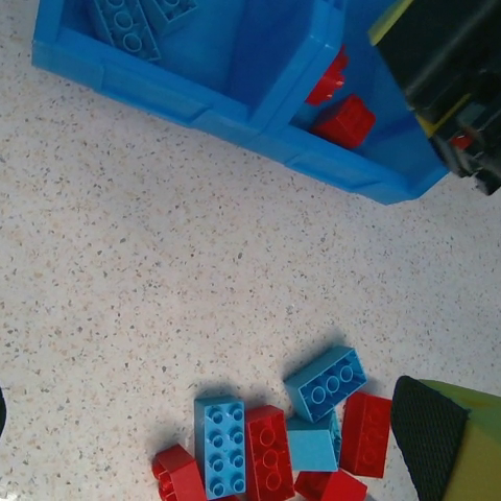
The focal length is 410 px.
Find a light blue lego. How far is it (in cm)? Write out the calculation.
Pixel: (220, 414)
Opposite edges: (195, 448), (244, 447)
Span in the image = √((244 - 195)² + (448 - 447)²) = 49 px
Real span ≈ 3.5 cm
Distance from the camera = focal length · real span / span in the image = 410 · 3.5 / 49 = 29.3 cm
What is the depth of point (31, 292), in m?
0.264
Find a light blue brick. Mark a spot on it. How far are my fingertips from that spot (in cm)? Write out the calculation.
Where the fingertips would meet: at (197, 399), depth ≈ 9.3 cm
Light blue brick: at (313, 440), depth ≈ 30.1 cm
Ahead = object depth - fingertip depth = 30.1 - 9.3 = 20.8 cm
Right of the fingertips ≈ 9.0 cm
Down from the fingertips ≈ 10.8 cm
Straight-line distance = √(ahead² + right² + down²) = √(20.8² + 9.0² + 10.8²) = 25.1 cm
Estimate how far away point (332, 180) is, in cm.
33.5
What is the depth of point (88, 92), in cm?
29.1
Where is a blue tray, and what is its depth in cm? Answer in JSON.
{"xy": [235, 75], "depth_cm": 31.4}
